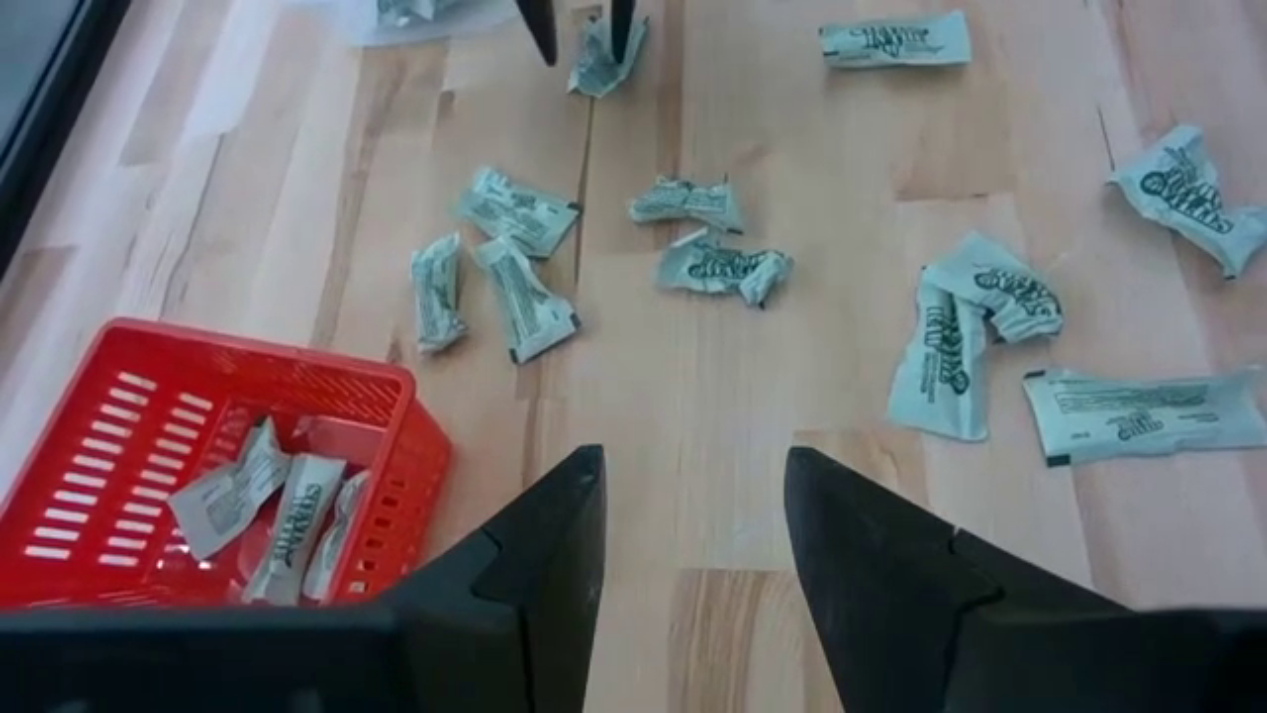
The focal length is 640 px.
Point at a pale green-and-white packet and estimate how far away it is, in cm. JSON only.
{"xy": [921, 40], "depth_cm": 27.2}
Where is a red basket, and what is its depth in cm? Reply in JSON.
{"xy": [173, 387], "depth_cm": 27.2}
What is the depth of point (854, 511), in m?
0.080
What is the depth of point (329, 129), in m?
0.351
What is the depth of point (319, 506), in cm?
25.3
